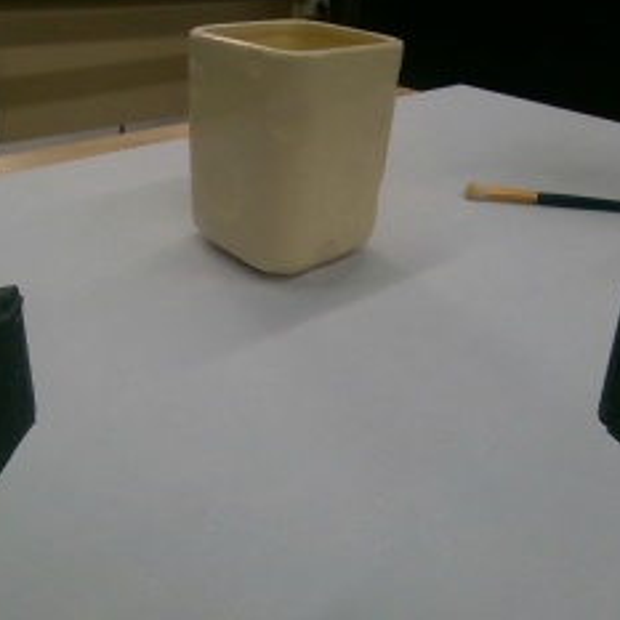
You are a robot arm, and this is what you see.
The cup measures ten centimetres across.
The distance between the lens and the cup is twenty-six centimetres.
